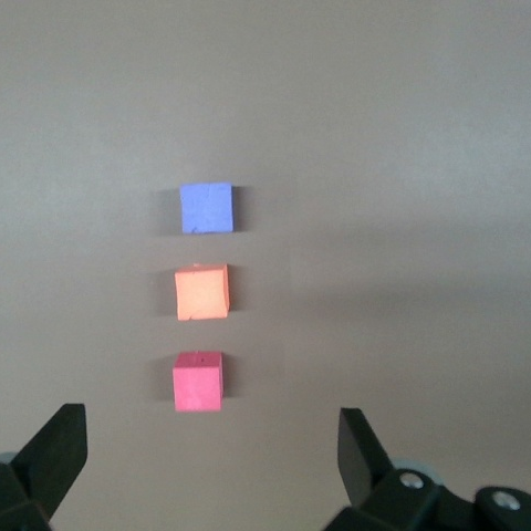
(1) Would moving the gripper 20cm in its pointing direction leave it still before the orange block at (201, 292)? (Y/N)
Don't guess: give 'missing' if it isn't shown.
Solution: Y
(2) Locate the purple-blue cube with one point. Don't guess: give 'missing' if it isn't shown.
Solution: (206, 209)
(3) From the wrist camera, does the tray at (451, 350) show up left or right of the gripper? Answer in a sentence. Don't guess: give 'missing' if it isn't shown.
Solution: missing
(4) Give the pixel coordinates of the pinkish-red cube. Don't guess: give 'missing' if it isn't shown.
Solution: (198, 382)
